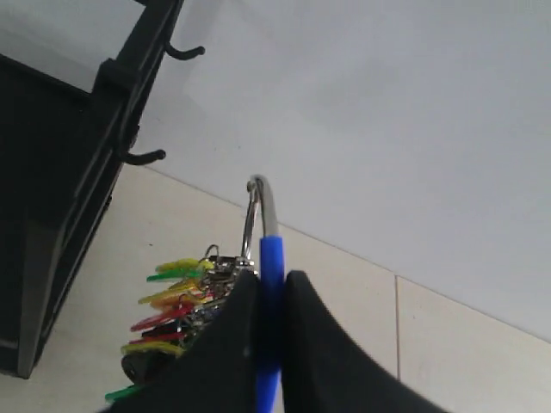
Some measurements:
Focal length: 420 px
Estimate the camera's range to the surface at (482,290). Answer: 72.6cm
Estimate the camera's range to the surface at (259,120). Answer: 50.3cm
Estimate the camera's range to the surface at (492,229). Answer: 59.1cm
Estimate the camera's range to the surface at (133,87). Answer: 18.2cm
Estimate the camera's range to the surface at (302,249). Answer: 66.5cm
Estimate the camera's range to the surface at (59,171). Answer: 16.6cm
